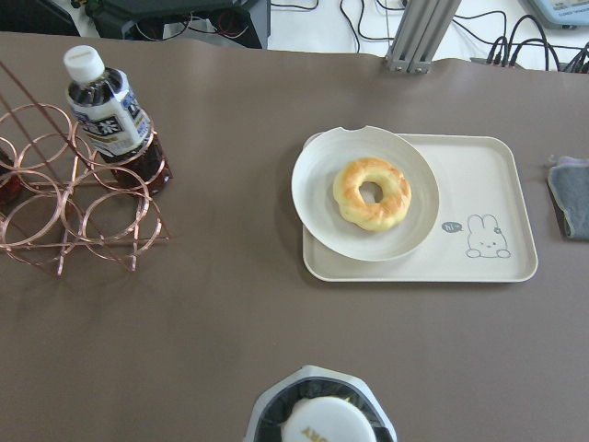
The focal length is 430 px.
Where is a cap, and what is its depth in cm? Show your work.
Pixel: (83, 62)
Edge pixels: (75, 47), (91, 80)
Apparent size = √((91 - 75)² + (80 - 47)²) = 37 px
Real size ≈ 3.2 cm
Distance from the camera = focal length · real size / apparent size = 430 · 3.2 / 37 = 37.2 cm
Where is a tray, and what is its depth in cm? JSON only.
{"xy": [481, 214], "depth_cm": 59.0}
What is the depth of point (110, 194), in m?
0.558
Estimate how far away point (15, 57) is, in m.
0.640
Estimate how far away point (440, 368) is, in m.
0.507
